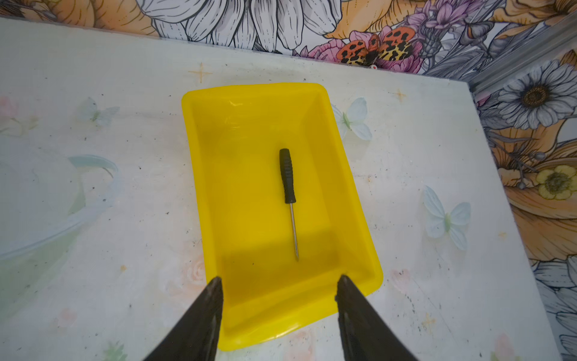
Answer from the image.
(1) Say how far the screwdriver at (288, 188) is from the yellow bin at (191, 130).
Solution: Around 139 mm
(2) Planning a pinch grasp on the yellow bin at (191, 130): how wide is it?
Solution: Around 175 mm
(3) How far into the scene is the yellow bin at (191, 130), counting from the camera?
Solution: Around 217 mm
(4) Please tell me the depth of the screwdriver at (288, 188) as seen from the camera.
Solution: Around 282 mm
